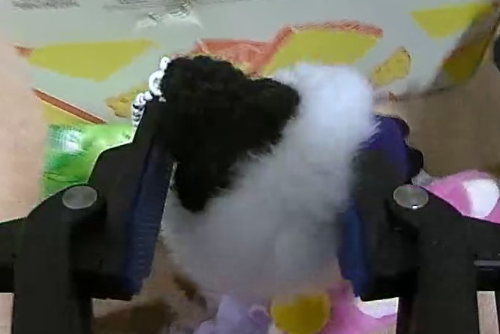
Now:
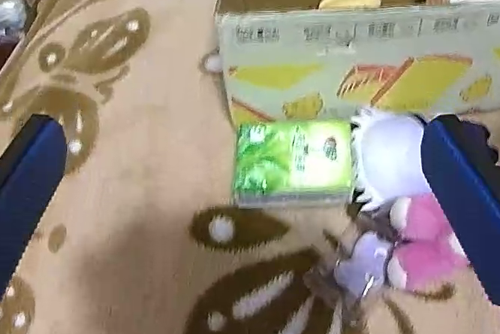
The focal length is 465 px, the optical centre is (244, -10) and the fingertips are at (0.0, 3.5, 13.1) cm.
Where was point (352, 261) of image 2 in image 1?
[217, 321]
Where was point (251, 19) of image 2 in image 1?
out of view
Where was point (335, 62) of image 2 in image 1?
[170, 36]
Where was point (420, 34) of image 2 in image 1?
out of view
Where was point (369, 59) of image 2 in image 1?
[222, 32]
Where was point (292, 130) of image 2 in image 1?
[117, 136]
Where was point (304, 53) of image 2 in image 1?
[120, 24]
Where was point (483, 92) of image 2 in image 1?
[399, 73]
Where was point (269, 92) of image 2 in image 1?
[81, 83]
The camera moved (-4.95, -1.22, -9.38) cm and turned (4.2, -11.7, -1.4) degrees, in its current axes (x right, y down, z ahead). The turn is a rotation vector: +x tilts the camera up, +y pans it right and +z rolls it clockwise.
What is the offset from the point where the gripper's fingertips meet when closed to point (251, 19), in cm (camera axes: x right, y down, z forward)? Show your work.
Same point in image 1: out of view, so can't triangulate
Depth ≈ 26.4 cm
Right of the camera = (x - centre x) · depth / focal length = (251 - 244) · 26.4 / 465 = 0.4 cm
Down from the camera = (y - centre y) · depth / focal length = (19 - (-10)) · 26.4 / 465 = 1.6 cm
Offset = (right, down, depth) - fingertips = (0.4, 1.6, 26.4) - (0.0, 3.5, 13.1) = (0.4, -1.9, 13.3) cm
Is that point where the fingertips would close? no
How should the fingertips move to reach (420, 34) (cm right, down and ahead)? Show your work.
Same point in image 1: out of view, so can't triangulate
Depth ≈ 26.8 cm
Right of the camera ≈ 10.7 cm
Down from the camera ≈ 2.7 cm
Offset = (right, down, depth) - fingertips = (10.7, 2.7, 26.8) - (0.0, 3.5, 13.1) = (10.7, -0.8, 13.7) cm
Is that point where the fingertips would close? no
